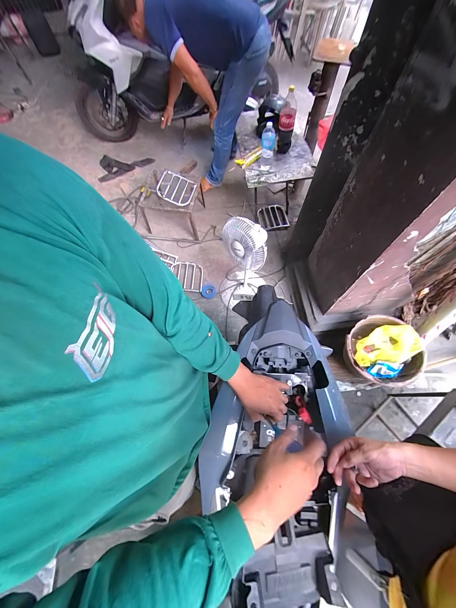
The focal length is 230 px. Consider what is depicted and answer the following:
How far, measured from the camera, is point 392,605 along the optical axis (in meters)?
0.494

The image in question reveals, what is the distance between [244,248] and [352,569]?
1098 mm

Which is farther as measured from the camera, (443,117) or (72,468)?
(443,117)

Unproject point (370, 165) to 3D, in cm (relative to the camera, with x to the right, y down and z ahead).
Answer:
(52.0, -50.3, 84.9)

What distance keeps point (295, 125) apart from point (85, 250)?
6.507 feet

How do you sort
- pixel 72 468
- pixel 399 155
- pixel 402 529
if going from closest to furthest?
pixel 72 468, pixel 402 529, pixel 399 155

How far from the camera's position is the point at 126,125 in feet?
7.177

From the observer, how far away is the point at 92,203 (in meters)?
0.246

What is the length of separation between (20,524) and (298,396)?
1.850 feet

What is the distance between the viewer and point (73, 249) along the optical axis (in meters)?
0.217

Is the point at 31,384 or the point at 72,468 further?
the point at 72,468

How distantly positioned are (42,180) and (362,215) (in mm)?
1061

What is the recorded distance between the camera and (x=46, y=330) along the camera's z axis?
0.184 metres

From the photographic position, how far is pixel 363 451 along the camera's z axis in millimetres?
447

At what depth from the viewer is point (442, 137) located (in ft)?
1.932

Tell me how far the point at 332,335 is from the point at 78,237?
142.4cm

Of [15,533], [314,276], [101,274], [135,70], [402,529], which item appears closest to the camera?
[15,533]

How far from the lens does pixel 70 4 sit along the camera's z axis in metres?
1.537

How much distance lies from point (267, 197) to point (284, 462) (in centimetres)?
200.3

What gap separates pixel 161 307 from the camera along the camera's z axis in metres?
0.409

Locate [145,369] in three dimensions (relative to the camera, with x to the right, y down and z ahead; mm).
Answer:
(-112, 90, 315)

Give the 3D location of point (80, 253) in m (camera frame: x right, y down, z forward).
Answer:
(-0.140, -0.048, 0.223)

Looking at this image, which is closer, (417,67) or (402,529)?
(402,529)
